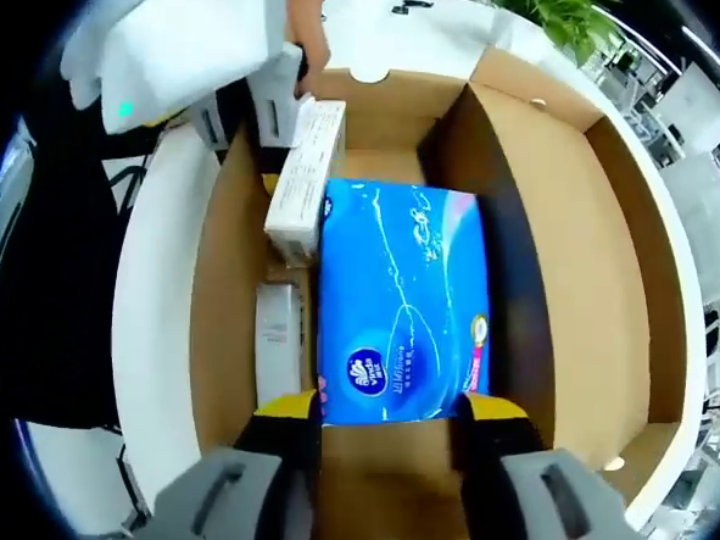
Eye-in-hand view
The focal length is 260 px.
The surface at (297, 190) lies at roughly 13.9 cm from the camera.
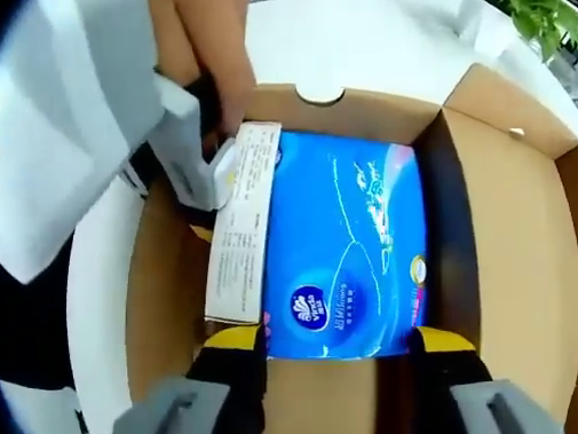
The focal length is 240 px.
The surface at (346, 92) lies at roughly 12.2 cm from the camera.
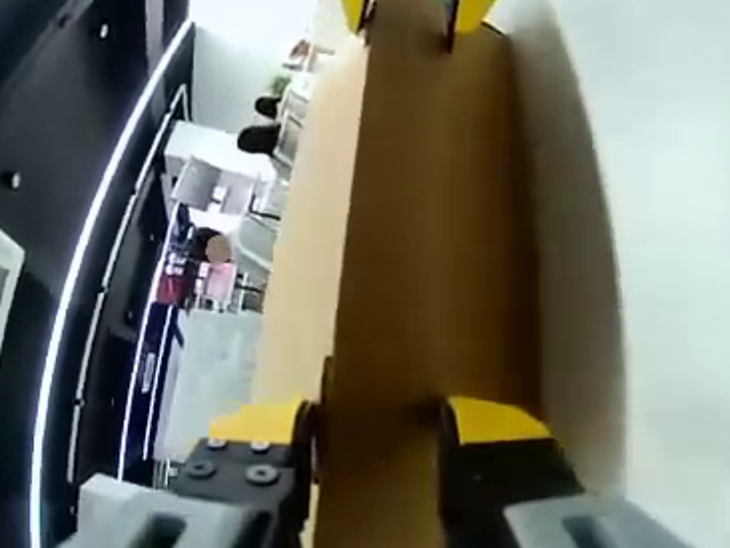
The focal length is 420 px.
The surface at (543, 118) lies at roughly 18.6 cm from the camera.
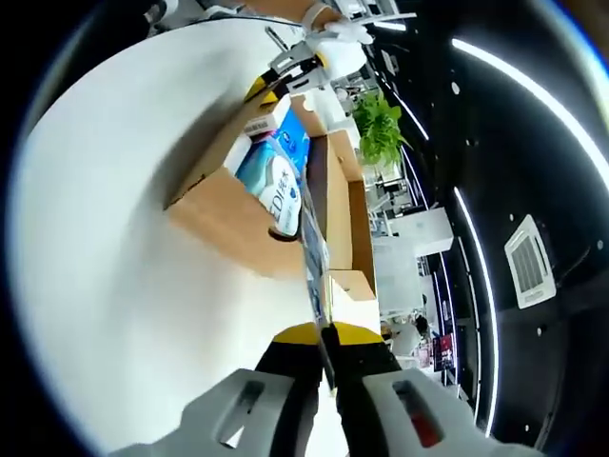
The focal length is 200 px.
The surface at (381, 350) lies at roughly 7.5 cm from the camera.
